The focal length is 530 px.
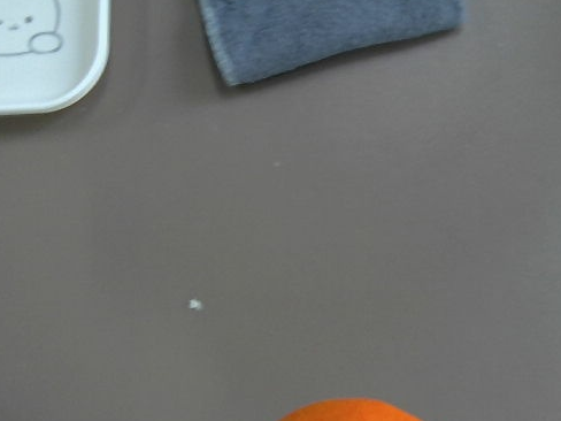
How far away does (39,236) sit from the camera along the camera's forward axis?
276 mm

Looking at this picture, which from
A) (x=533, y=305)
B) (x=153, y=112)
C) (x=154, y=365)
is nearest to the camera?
(x=533, y=305)

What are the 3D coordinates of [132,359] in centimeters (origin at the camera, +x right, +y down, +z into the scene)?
(-7.2, 7.3, 26.0)

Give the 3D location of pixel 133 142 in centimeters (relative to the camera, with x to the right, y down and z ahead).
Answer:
(-7.5, -3.5, 27.8)

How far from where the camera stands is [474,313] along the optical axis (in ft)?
0.785

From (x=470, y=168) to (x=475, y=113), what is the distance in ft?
0.089

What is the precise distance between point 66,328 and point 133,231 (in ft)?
0.192

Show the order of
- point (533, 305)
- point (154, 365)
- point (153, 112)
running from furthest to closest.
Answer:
point (153, 112)
point (154, 365)
point (533, 305)

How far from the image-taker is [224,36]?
0.889 feet

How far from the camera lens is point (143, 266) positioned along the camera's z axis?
0.874 ft

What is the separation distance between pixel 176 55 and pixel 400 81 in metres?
0.117

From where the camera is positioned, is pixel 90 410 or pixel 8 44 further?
pixel 8 44

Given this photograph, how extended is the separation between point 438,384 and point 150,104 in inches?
7.81

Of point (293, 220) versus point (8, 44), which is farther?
point (8, 44)

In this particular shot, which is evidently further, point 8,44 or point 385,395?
point 8,44

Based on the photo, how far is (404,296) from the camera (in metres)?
0.245

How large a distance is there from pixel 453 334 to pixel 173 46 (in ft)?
0.662

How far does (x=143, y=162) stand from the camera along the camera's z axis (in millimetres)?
275

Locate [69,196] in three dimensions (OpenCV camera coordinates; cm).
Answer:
(-10.8, -0.7, 27.7)

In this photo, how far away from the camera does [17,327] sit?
0.889 feet

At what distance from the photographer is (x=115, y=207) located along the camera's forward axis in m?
0.273

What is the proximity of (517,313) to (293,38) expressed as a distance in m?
0.169

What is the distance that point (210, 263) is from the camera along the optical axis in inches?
10.29
